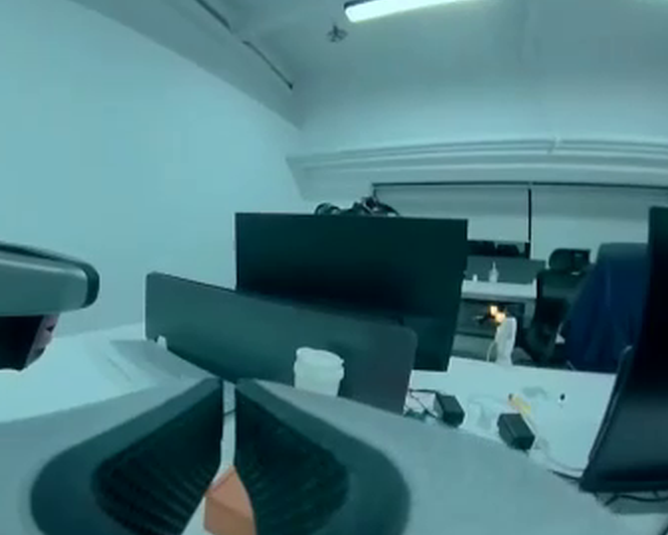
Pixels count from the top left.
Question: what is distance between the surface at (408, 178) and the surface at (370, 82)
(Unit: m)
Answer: 1.22

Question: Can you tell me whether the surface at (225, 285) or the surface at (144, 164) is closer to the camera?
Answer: surface at (144, 164)

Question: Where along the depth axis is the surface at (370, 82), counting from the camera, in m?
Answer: 3.31

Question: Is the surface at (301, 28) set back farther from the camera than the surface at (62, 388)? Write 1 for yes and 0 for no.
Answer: 1

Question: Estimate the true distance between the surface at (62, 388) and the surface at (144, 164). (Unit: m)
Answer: 1.59

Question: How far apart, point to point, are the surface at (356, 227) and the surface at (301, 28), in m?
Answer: 3.13

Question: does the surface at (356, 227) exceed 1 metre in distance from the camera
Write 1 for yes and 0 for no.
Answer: 0

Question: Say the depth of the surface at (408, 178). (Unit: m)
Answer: 3.63

